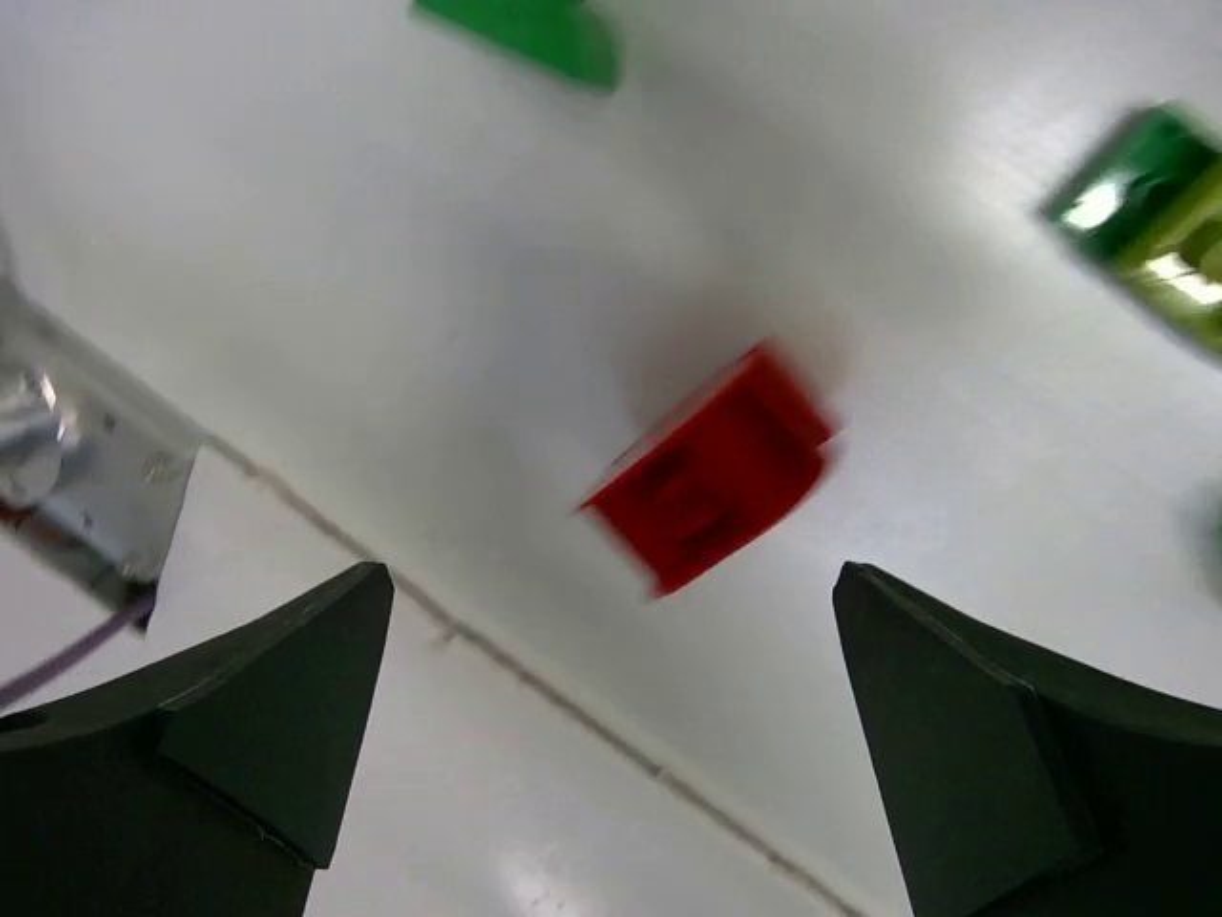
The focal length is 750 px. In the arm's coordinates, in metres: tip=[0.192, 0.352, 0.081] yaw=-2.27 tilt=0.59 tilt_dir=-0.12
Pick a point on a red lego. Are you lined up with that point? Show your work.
Red lego: at (718, 472)
Spot straight below the gripper: (664, 504)
Gap right in the image ≈ 0.013 m
Gap up in the image ≈ 0.010 m
Image right, in the arm's axes = (cos(yaw), sin(yaw)) = (cos(-2.27), sin(-2.27)) = (-0.644, -0.765)
Image up, in the arm's axes = (-sin(yaw), cos(yaw)) = (0.765, -0.644)
Move = gap right × image right + gap up × image up = 0.013 × (-0.644, -0.765) + 0.010 × (0.765, -0.644) = (-0.001, -0.016) m
Goal = tip + move = (0.192, 0.352) + (-0.001, -0.016) = (0.191, 0.336) m
Distance to move = √((-0.001)² + (-0.016)²) = 0.016 m
Lined up (within 0.02 m)? 0.016 < 0.02, so yes
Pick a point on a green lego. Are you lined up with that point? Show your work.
Green lego: at (562, 37)
Spot straight below the gripper: (664, 504)
Gap right in the image ≈ -0.033 m
Gap up in the image ≈ 0.104 m
Image right, in the arm's axes = (cos(yaw), sin(yaw)) = (cos(-2.27), sin(-2.27)) = (-0.644, -0.765)
Image up, in the arm's axes = (-sin(yaw), cos(yaw)) = (0.765, -0.644)
Move = gap right × image right + gap up × image up = -0.033 × (-0.644, -0.765) + 0.104 × (0.765, -0.644) = (0.101, -0.042) m
Goal = tip + move = (0.192, 0.352) + (0.101, -0.042) = (0.293, 0.310) m
Distance to move = √(0.101² + (-0.042)²) = 0.109 m
Lined up (within 0.02 m)? 0.109 ≥ 0.02, so no
